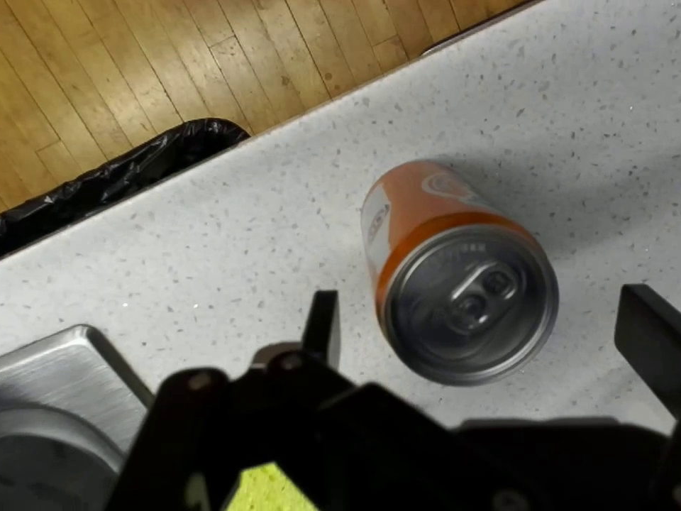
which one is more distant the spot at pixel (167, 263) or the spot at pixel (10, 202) The spot at pixel (10, 202), I'd say.
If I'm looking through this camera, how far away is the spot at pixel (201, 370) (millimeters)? About 113 mm.
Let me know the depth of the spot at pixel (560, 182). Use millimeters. 247 mm, roughly.
